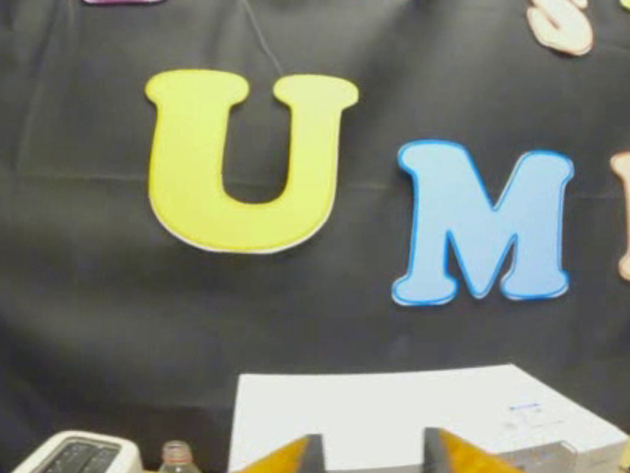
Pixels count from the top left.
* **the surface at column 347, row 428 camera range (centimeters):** 48.8
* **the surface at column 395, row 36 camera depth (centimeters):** 79.5
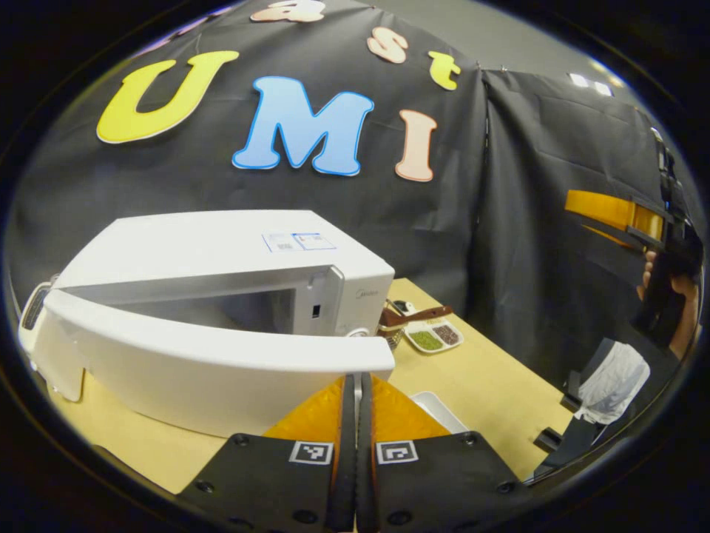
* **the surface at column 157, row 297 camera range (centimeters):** 16.8
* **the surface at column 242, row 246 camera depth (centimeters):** 26.4
